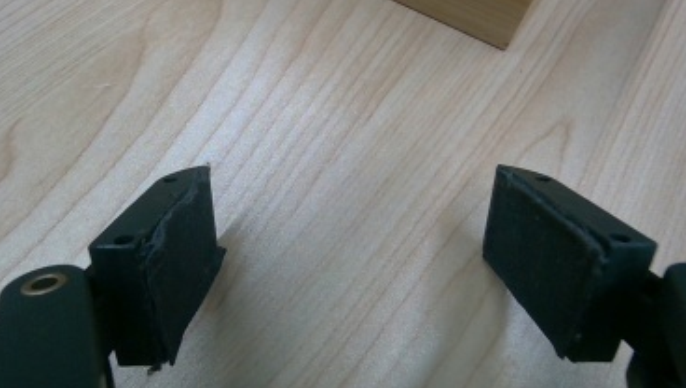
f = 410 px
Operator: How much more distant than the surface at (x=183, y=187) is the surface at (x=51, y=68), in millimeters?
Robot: 49
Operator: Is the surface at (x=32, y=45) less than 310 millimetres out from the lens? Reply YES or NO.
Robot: YES
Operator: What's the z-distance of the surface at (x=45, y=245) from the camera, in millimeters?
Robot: 99
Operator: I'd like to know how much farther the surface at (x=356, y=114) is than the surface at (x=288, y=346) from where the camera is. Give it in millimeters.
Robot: 31
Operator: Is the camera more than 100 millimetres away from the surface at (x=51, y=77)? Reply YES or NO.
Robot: YES
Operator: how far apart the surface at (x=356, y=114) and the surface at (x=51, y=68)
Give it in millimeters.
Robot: 99
